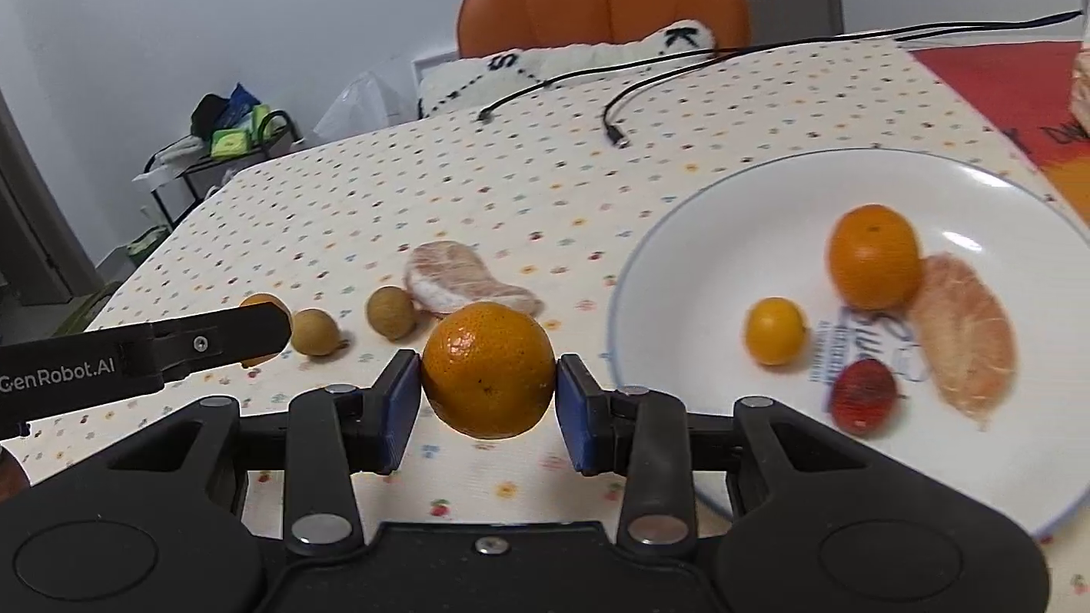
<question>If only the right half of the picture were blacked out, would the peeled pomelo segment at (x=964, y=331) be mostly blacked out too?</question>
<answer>yes</answer>
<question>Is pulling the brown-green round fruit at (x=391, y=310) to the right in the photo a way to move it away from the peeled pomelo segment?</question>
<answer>no</answer>
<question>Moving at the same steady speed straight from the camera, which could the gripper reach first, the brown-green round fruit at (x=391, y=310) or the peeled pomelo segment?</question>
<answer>the peeled pomelo segment</answer>
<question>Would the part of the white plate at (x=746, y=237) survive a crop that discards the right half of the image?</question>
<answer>no</answer>
